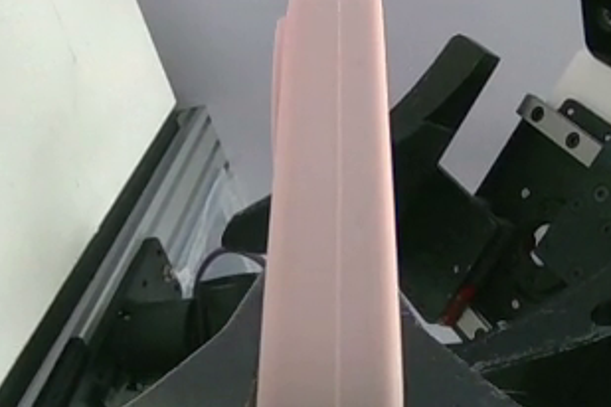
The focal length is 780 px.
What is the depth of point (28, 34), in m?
0.534
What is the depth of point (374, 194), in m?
0.088
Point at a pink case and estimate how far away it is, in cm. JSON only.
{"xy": [333, 218], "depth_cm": 8.6}
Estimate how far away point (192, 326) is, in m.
0.572
